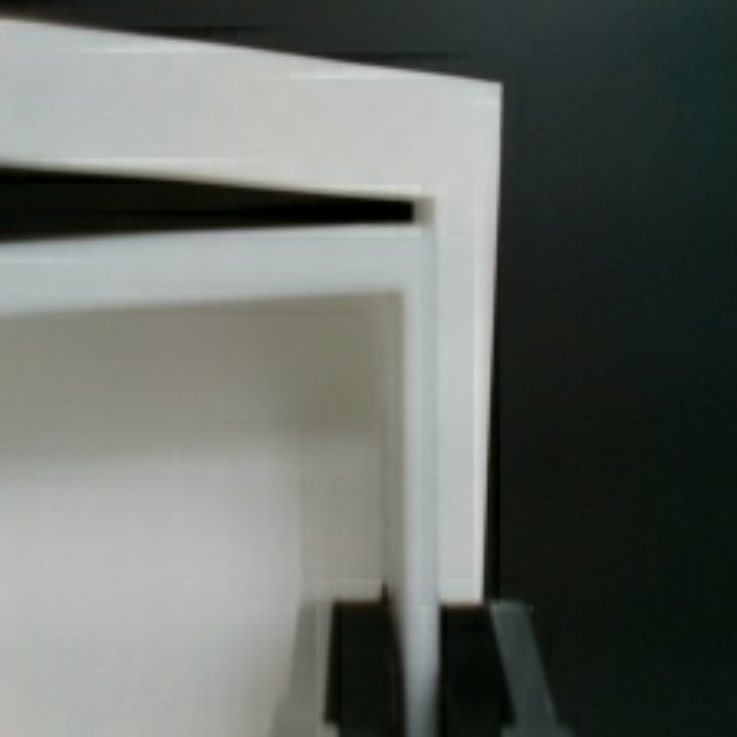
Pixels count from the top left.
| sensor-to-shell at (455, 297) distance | 160 millimetres |
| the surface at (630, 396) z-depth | 205 millimetres |
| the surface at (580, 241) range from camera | 196 millimetres |
